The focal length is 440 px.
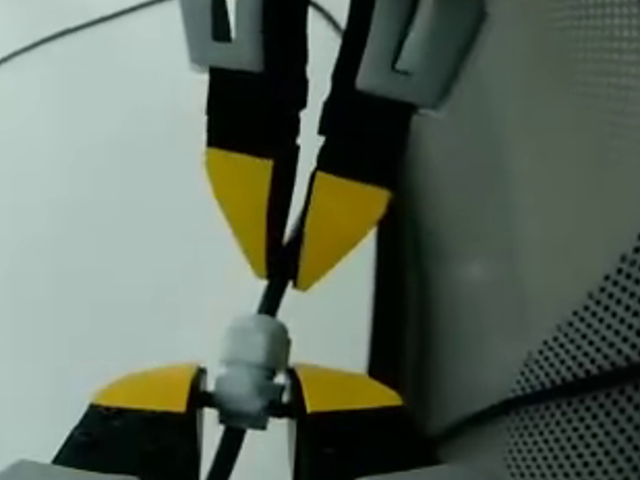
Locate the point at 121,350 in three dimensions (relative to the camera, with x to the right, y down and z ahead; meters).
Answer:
(-0.117, 0.071, 0.243)

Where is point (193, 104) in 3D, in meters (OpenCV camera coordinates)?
(-0.100, -0.108, 0.329)

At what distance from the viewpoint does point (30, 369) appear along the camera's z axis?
243mm

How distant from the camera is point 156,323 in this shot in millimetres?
248

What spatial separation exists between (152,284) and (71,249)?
8.0 centimetres

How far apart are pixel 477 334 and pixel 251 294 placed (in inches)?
4.99

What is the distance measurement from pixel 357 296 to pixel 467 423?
0.09m

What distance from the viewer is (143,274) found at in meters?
0.27

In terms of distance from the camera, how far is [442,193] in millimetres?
254

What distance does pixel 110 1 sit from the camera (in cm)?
45.2

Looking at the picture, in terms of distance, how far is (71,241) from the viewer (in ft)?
0.94

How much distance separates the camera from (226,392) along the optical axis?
10.5 cm

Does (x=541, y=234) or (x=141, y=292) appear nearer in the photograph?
(x=541, y=234)

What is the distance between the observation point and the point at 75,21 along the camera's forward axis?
449mm

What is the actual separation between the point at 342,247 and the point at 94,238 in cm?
23.4

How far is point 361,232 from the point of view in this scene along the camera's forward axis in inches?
4.53

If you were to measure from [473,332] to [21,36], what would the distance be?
0.65 meters

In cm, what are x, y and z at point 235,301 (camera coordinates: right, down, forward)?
(-4.8, 3.6, 24.8)

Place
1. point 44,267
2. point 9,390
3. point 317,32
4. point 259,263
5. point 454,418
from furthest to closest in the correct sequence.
point 317,32 → point 44,267 → point 9,390 → point 454,418 → point 259,263

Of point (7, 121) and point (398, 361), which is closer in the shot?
point (398, 361)

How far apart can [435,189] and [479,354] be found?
10.0 centimetres

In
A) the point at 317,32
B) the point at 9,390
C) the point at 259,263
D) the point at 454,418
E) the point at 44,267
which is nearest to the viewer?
the point at 259,263

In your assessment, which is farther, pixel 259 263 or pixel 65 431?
pixel 65 431
